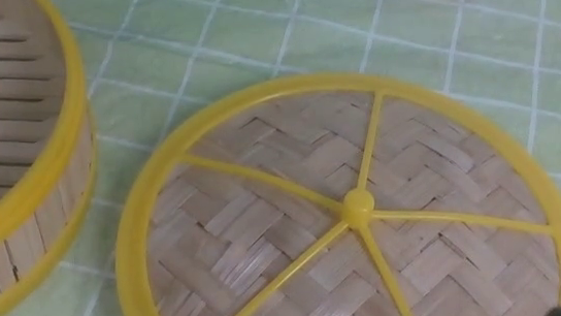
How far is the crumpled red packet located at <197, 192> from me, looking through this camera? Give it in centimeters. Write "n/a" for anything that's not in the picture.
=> n/a
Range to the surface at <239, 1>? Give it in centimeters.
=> 58.5 centimeters
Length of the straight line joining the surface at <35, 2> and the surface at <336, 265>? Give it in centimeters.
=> 20.9 centimeters
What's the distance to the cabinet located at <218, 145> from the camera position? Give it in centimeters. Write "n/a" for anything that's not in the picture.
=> n/a
